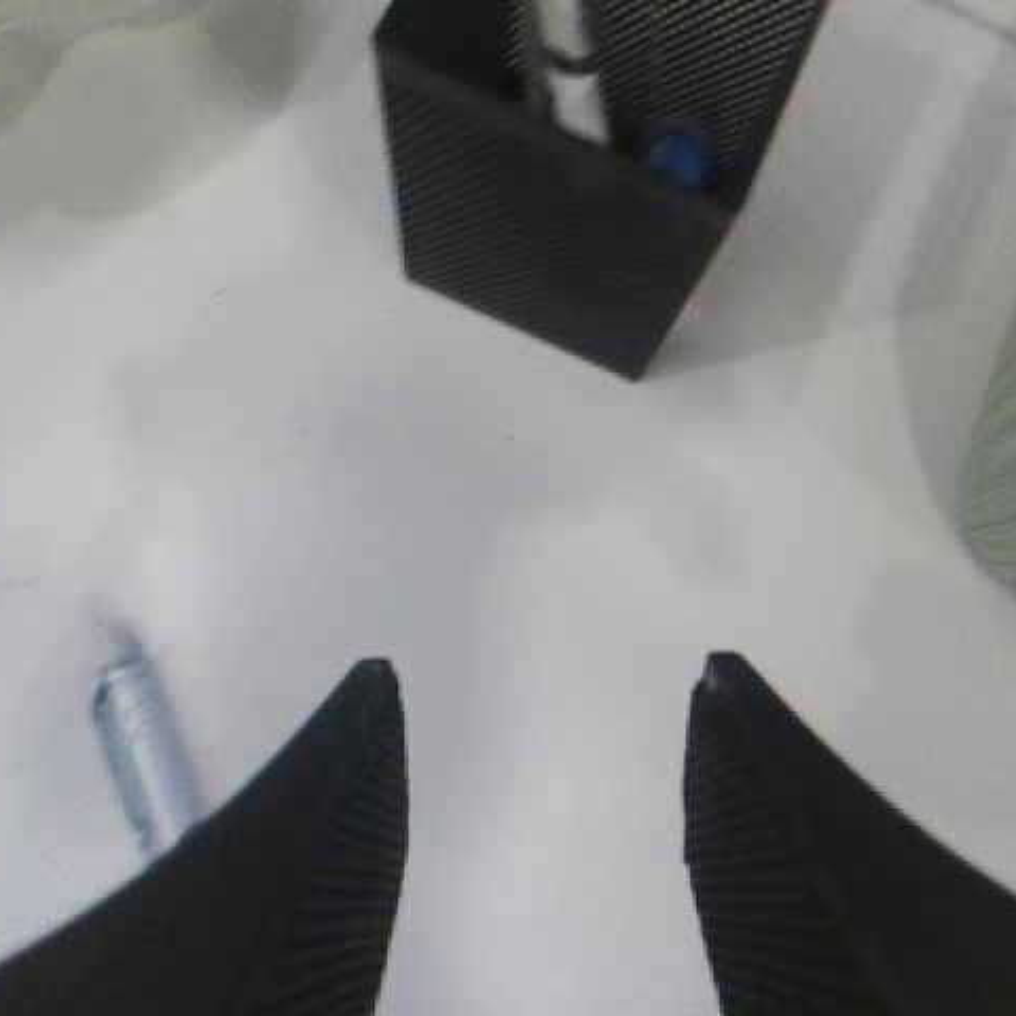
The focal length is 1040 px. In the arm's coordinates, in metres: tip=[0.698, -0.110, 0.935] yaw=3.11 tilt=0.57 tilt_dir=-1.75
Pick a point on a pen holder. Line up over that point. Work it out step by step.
Pen holder: at (545, 231)
Where the gripper would land: (481, 646)
Error right in the image: about 0.011 m
Error up in the image: about 0.089 m
Image right, in the arm's axes = (cos(yaw), sin(yaw)) = (cos(3.11), sin(3.11)) = (-1.000, 0.032)
Image up, in the arm's axes = (-sin(yaw), cos(yaw)) = (-0.032, -1.000)
Move = error right * image right + error up * image up = 0.011 * (-1.000, 0.032) + 0.089 * (-0.032, -1.000) = (-0.014, -0.089) m
New position = tip + move = (0.698, -0.110) + (-0.014, -0.089) = (0.684, -0.199) m
Distance to move = sqrt((-0.014)^2 + (-0.089)^2) = 0.090 m
Lined up before the move (within 0.02 m)? 0.090 >= 0.02, so no
